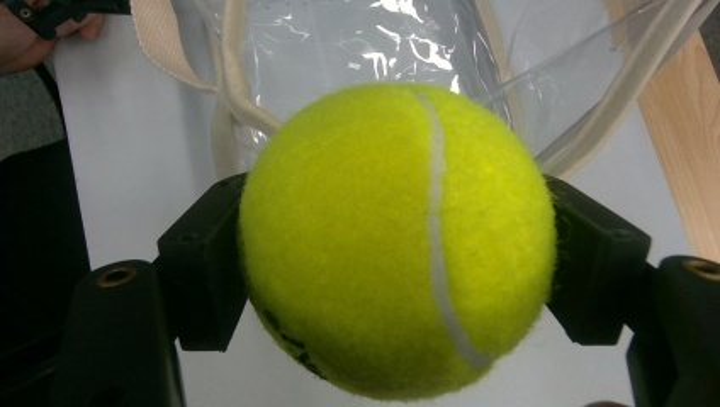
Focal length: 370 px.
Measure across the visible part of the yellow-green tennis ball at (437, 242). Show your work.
True span ≈ 6.4 cm
Edges: (241, 242), (554, 242)
Apparent span = 554 - 241 = 313 px
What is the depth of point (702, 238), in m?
0.325
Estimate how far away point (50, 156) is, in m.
0.424
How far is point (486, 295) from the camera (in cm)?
6.3
